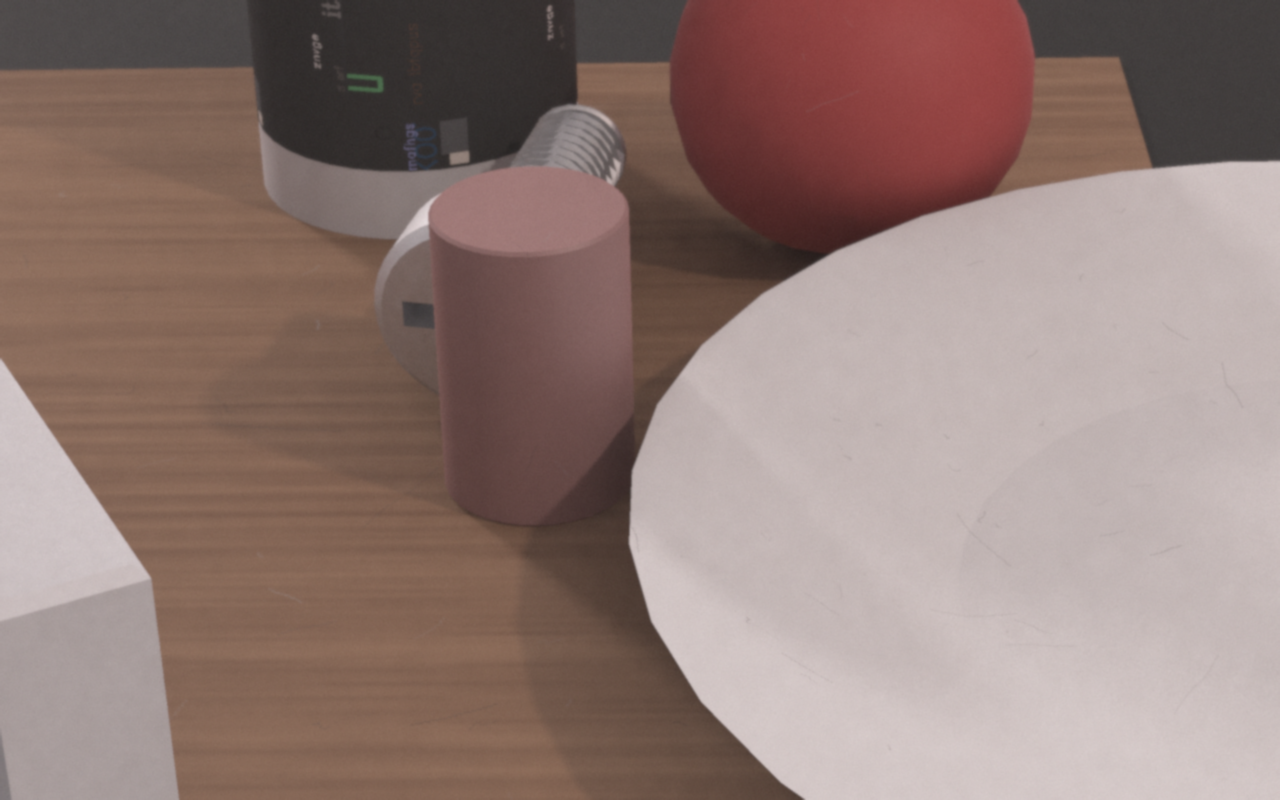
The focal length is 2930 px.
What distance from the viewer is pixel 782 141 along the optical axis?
542 mm

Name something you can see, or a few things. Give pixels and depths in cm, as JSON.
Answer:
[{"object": "cylinder", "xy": [534, 344], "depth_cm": 47.5}]

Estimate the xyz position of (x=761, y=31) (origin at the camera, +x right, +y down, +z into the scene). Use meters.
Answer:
(0.022, -0.068, 0.541)

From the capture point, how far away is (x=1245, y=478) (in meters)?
0.49

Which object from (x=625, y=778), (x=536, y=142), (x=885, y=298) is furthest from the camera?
(x=536, y=142)

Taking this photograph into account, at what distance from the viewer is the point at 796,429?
489mm

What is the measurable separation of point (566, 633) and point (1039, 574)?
0.08 m

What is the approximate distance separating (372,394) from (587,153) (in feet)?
0.21

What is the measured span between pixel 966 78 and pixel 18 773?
1.181 feet

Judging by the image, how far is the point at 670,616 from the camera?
1.409 ft

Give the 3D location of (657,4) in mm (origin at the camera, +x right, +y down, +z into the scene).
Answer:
(4, -94, 696)

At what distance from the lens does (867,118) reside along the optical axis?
53.7cm

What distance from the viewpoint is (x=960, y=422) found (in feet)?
1.65

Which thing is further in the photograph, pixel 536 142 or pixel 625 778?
pixel 536 142

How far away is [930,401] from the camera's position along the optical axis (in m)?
0.51

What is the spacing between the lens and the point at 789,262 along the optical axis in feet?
1.89

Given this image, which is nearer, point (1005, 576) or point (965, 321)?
point (1005, 576)

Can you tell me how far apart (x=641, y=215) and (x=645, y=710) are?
170 mm
